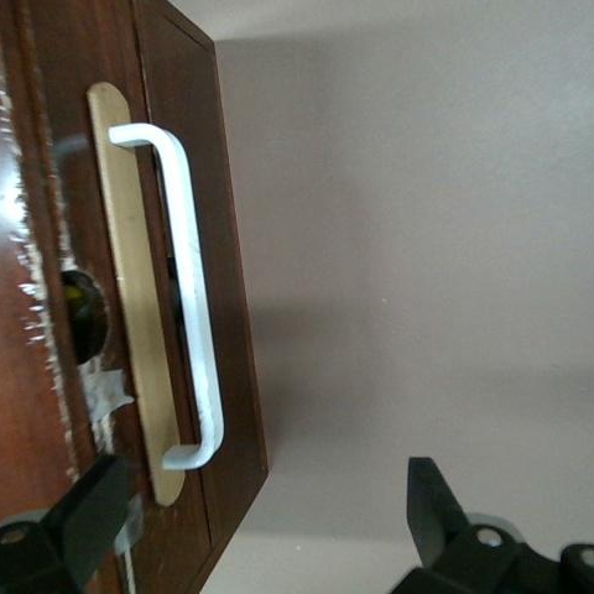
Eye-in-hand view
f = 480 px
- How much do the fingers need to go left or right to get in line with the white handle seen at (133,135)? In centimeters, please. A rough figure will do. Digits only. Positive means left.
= +6
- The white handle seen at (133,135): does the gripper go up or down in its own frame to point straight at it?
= up
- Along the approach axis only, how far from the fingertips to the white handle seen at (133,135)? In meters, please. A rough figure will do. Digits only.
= 0.07
